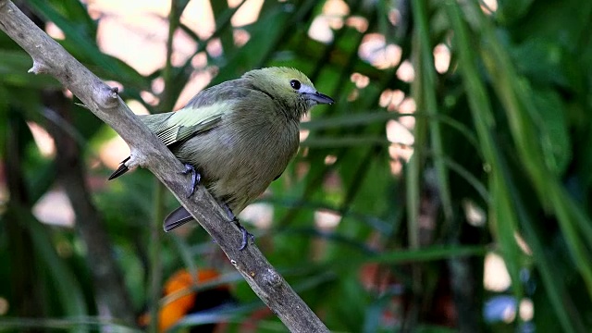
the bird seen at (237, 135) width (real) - 2.2 inches
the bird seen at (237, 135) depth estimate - 24.6 inches
